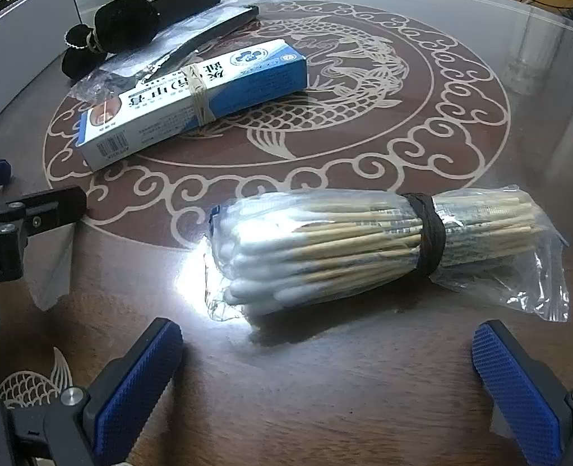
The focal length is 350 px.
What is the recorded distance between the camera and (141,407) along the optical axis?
0.08 metres

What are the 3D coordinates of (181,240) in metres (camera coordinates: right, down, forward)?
(-0.047, 0.004, 0.149)

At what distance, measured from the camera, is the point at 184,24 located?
0.28 meters

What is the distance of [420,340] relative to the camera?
11.2cm

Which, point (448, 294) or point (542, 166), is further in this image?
point (542, 166)

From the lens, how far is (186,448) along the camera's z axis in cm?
9.7

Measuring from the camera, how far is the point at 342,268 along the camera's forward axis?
0.335ft

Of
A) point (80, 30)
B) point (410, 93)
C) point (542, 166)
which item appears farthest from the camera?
point (80, 30)

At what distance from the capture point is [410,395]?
0.10 meters

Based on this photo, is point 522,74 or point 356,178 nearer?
point 356,178

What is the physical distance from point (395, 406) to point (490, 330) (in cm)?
4.0

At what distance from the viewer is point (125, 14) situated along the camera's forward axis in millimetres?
236

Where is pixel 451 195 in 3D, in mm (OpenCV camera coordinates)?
(59, -13, 113)

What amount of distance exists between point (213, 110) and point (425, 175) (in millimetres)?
124

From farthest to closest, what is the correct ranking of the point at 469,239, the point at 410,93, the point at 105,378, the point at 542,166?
the point at 410,93, the point at 542,166, the point at 469,239, the point at 105,378

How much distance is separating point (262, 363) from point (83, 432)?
0.07 m

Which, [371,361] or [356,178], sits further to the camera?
[356,178]

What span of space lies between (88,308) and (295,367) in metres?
0.09

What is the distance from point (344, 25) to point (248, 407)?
0.31 m

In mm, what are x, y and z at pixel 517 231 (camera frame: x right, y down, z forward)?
(83, 0, 105)

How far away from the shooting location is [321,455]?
0.09 m

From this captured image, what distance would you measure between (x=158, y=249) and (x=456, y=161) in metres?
0.15

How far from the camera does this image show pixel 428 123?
0.592ft
